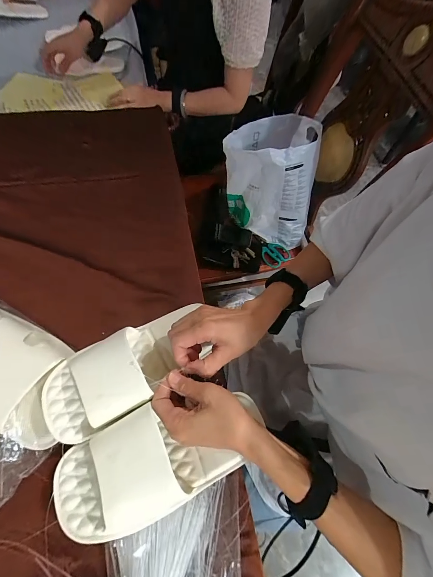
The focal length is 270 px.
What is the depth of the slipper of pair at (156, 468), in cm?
30.3
